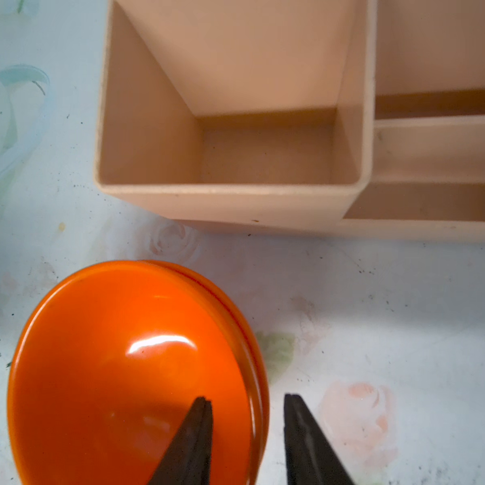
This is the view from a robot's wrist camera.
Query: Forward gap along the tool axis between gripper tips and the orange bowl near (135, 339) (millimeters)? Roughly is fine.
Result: 36 millimeters
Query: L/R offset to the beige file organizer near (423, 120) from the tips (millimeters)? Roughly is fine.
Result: right by 67 millimeters
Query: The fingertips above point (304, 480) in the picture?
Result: yep
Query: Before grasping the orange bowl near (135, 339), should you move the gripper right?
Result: nope
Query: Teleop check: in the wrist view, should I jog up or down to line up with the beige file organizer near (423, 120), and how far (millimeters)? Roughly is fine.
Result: up by 83 millimeters
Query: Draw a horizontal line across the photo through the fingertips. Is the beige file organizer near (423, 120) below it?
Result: nope
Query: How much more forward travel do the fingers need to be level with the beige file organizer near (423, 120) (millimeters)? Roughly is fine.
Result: 46 millimeters
